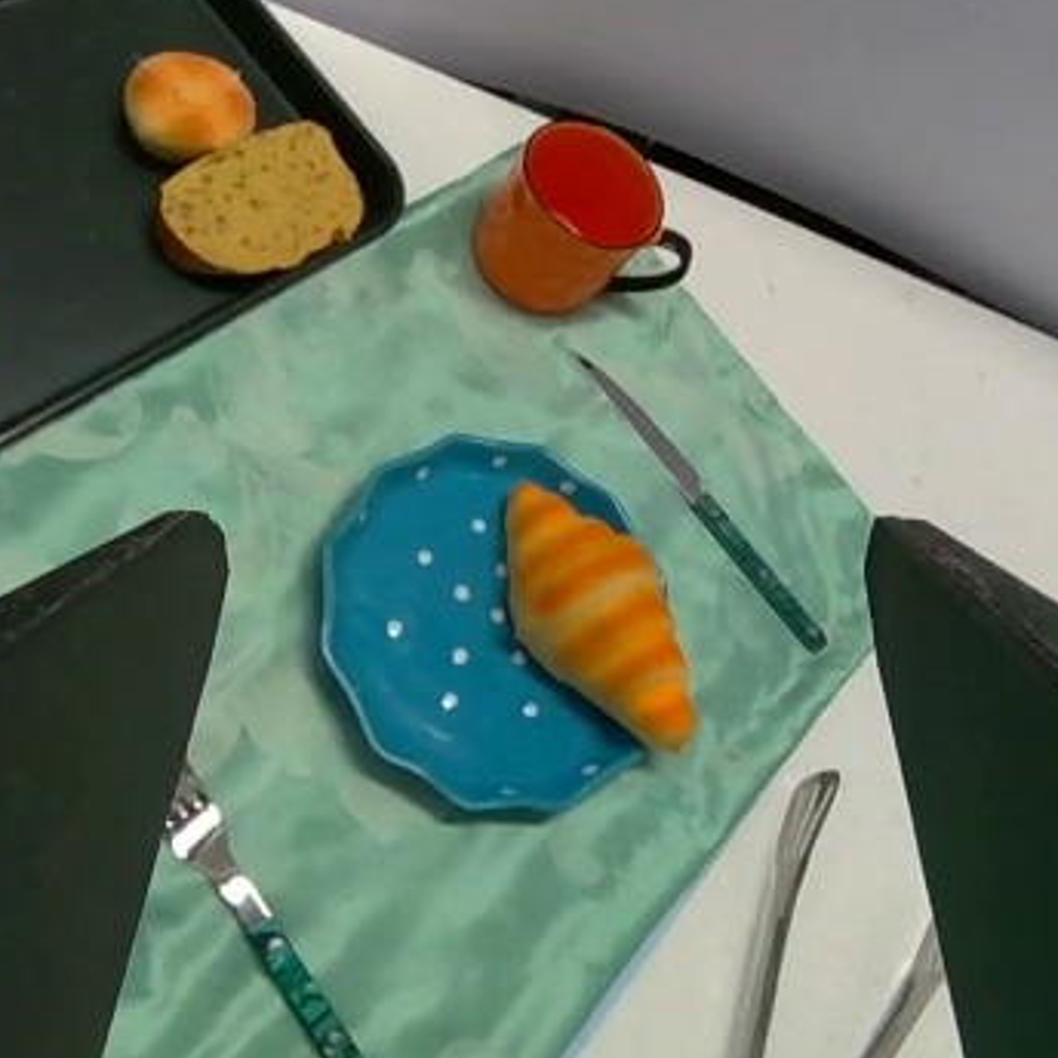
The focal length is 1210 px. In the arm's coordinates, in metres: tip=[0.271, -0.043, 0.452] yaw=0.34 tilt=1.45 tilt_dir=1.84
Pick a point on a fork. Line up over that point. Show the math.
Fork: pixel (198, 841)
Spot straight below the gripper: (39, 943)
Error right in the image ~ 0.055 m
Error up in the image ~ 0.044 m
Image right, in the arm's axes = (cos(yaw), sin(yaw)) = (cos(0.34), sin(0.34)) = (0.943, 0.333)
Image up, in the arm's axes = (-sin(yaw), cos(yaw)) = (-0.333, 0.943)
Move = error right * image right + error up * image up = 0.055 * (0.943, 0.333) + 0.044 * (-0.333, 0.943) = (0.037, 0.060) m
Goal = tip + move = (0.271, -0.043) + (0.037, 0.060) = (0.308, 0.017) m
Distance to move = sqrt(0.037**2 + 0.060**2) = 0.070 m
Lined up already (within 0.02 m)? 0.070 >= 0.02, so no
